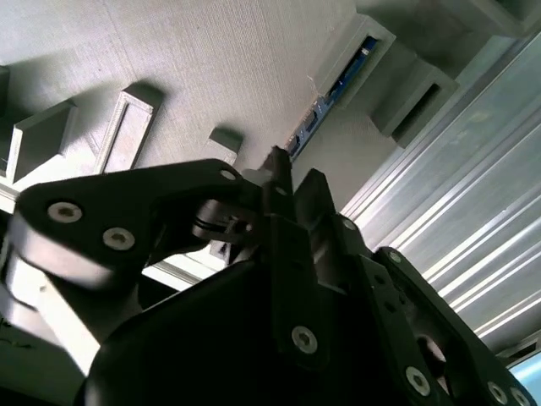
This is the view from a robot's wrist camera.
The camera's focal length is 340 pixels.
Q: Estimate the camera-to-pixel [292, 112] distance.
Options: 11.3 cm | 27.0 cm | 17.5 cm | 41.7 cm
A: 17.5 cm
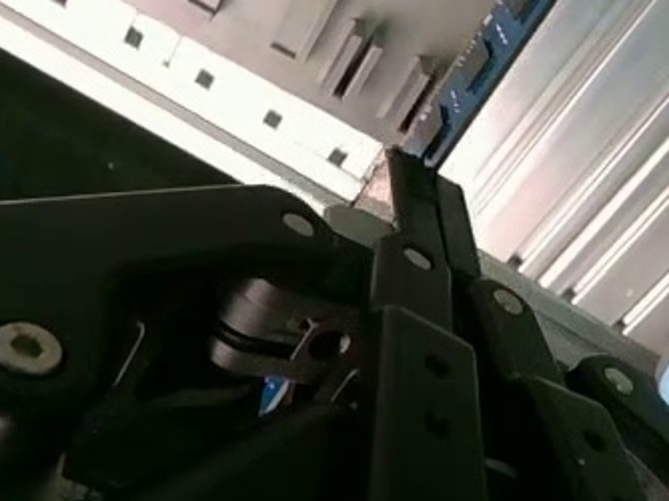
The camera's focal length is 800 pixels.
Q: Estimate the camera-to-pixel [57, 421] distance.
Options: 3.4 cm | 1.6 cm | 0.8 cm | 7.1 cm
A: 7.1 cm
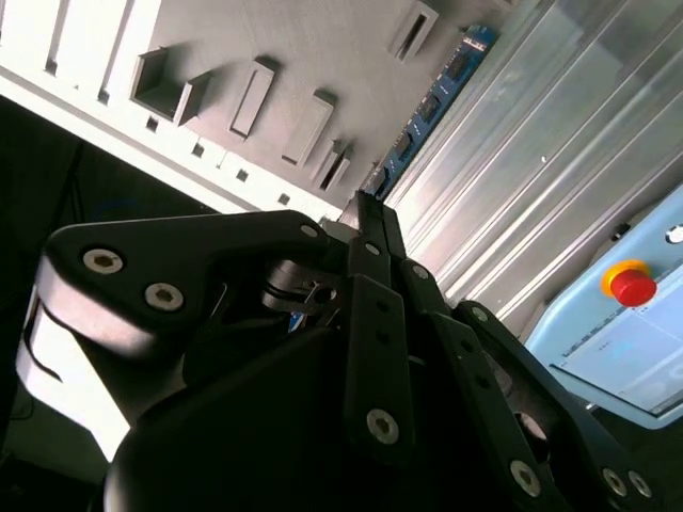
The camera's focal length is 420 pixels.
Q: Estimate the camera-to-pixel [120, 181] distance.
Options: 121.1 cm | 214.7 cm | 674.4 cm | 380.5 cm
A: 121.1 cm
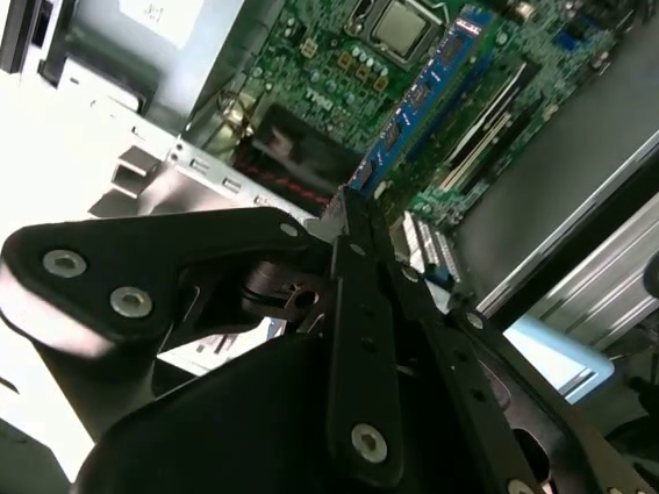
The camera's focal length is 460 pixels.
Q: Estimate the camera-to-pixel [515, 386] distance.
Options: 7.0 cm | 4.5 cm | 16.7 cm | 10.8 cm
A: 10.8 cm
